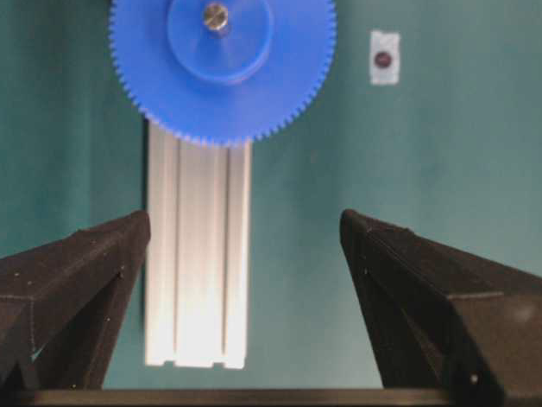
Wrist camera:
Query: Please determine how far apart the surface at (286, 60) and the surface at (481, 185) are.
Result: Around 14.7 cm, point to point.
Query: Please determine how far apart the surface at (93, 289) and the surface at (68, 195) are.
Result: Around 23.8 cm, point to point.
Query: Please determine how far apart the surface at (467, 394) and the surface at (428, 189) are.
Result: Around 26.6 cm, point to point.
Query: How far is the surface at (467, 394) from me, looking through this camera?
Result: 8.7 cm from the camera.
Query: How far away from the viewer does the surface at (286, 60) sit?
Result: About 28.9 cm.
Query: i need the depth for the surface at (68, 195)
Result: Depth: 34.4 cm.
